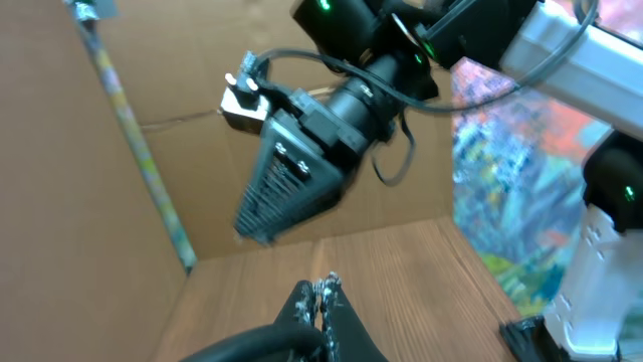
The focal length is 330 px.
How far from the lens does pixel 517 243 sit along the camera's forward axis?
3.558 ft

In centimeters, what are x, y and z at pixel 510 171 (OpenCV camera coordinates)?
(55.8, -3.0, 96.2)

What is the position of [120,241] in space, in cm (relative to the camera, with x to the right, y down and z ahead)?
(-44.3, 13.2, 70.8)

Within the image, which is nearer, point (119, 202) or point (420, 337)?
point (420, 337)

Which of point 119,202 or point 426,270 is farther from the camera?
point 426,270

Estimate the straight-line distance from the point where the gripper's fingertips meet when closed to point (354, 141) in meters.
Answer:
0.14

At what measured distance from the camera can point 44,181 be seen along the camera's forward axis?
0.55 metres

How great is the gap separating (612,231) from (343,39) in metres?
0.32

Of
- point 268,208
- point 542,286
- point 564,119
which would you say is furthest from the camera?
point 542,286

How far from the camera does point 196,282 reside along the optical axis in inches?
36.93

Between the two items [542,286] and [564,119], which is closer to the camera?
[564,119]

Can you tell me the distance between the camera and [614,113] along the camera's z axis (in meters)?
0.27

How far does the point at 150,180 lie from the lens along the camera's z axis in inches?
34.05

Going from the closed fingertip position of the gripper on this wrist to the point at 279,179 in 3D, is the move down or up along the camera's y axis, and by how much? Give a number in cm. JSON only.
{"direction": "up", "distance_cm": 3.5}

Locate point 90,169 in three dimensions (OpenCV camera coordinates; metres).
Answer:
(-0.474, -0.025, 0.663)

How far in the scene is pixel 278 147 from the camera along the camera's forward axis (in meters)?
0.23

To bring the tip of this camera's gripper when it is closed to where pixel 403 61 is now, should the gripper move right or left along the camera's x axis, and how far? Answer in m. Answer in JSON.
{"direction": "right", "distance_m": 0.067}

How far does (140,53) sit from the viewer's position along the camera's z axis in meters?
0.75

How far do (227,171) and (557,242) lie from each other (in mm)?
1092

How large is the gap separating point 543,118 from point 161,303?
1119 millimetres

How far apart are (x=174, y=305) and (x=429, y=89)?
2.837ft

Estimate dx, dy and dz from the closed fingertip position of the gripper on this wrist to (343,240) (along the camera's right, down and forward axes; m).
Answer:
(0.062, 0.144, 0.885)

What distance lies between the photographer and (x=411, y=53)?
266mm

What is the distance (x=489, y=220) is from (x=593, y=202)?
74.7 cm

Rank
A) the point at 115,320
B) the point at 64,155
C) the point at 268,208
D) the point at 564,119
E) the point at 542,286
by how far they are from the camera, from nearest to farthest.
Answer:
the point at 268,208 < the point at 64,155 < the point at 115,320 < the point at 564,119 < the point at 542,286

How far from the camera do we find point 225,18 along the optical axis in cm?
72.1

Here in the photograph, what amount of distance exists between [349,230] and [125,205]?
0.60 meters
